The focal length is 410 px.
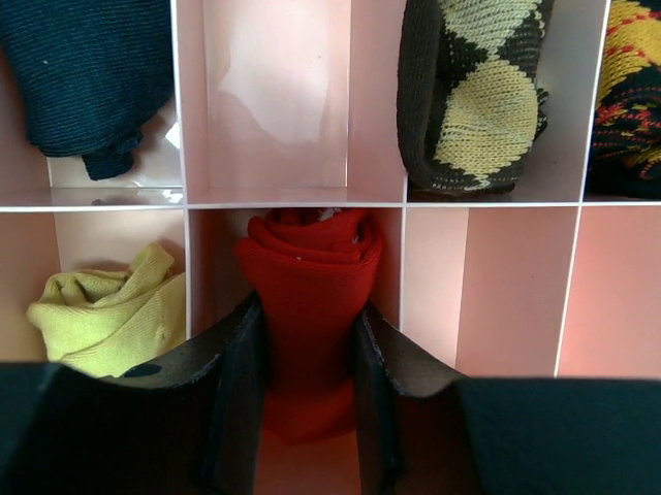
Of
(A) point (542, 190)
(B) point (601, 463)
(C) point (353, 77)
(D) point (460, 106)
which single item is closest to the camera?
(B) point (601, 463)

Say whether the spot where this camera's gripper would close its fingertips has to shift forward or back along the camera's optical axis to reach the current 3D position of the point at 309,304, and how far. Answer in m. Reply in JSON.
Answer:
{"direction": "back", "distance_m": 0.030}

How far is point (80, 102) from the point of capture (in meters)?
0.120

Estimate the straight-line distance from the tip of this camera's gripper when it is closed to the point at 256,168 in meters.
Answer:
0.059

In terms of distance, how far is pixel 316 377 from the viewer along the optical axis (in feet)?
0.433

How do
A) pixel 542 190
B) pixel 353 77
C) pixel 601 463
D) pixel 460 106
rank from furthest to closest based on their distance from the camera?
pixel 353 77 > pixel 542 190 > pixel 460 106 > pixel 601 463

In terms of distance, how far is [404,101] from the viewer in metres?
0.104

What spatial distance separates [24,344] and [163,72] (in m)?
0.101

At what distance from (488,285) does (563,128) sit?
73 millimetres

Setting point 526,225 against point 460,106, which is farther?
point 526,225

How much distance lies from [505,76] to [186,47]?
9.0 cm

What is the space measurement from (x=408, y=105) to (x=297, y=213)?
0.045m

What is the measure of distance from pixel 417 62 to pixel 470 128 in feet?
0.085

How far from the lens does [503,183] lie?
0.384 feet

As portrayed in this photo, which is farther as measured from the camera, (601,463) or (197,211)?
(197,211)

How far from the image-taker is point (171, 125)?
157 millimetres

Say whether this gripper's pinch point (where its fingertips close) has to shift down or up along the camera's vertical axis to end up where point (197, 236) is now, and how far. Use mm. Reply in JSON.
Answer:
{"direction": "up", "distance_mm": 22}

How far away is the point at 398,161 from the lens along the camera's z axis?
0.117 meters

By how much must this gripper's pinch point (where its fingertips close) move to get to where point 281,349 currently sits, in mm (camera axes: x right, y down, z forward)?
(-9, 13, -23)

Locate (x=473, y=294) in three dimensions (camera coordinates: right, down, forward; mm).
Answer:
(68, 21, 189)

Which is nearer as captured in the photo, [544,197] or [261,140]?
[544,197]

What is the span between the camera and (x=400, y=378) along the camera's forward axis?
0.235 ft

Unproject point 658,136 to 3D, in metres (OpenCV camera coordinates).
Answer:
(0.104, -0.036, 0.127)

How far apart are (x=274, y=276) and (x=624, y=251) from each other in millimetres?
150

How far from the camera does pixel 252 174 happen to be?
16.7 cm

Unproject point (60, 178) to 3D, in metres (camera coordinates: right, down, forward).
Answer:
(-0.103, -0.027, 0.153)

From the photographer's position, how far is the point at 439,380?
0.235 feet
